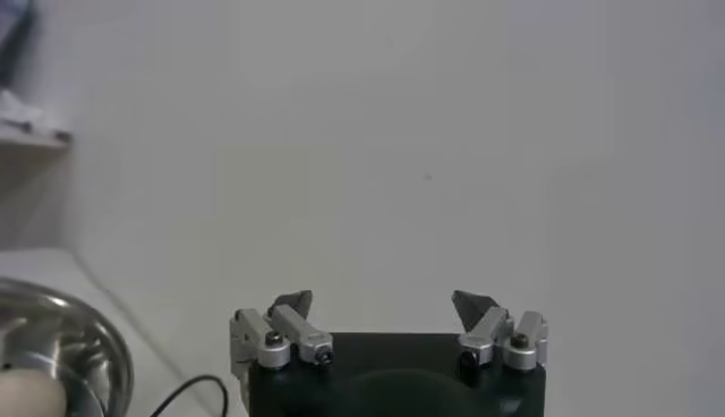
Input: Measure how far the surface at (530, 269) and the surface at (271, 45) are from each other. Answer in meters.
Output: 0.426 meters
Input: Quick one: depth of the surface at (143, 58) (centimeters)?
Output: 67.9 centimeters
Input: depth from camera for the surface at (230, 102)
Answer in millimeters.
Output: 549 millimeters
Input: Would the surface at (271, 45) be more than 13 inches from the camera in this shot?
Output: yes
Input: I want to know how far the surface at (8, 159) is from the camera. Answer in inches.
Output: 38.1 inches
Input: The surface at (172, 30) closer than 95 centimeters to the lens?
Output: yes
